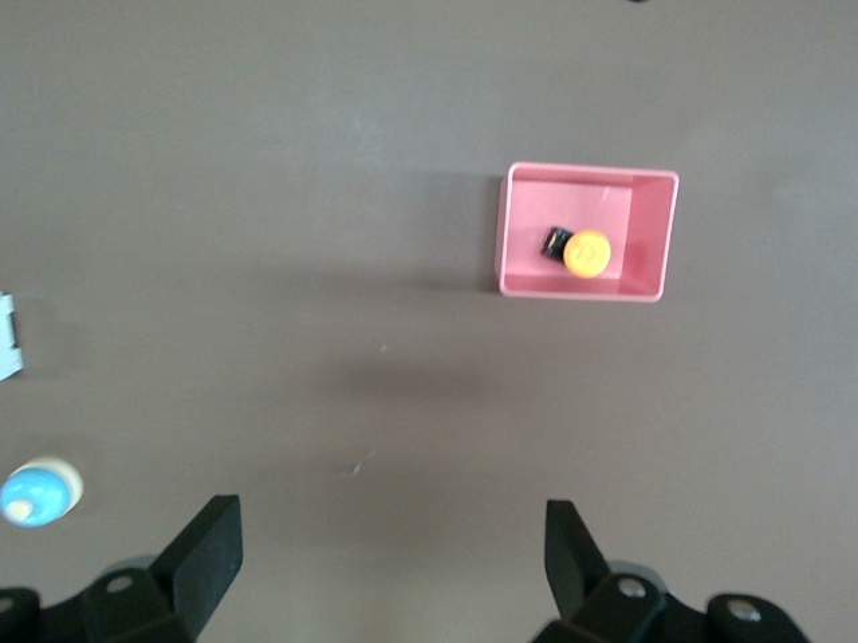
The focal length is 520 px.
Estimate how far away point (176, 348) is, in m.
0.505
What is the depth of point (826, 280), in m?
0.534
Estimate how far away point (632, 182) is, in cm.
47.7
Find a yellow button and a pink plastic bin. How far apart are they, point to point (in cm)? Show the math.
Yellow button: at (587, 248), depth ≈ 42.8 cm
Pink plastic bin: at (626, 204), depth ≈ 50.3 cm
Offset across the image ≈ 8.1 cm
Depth offset = 50.3 - 42.8 = 7.5 cm
Straight-line distance = √(offset across the image² + depth offset²) = √(8.1² + 7.5²) = 11.0 cm
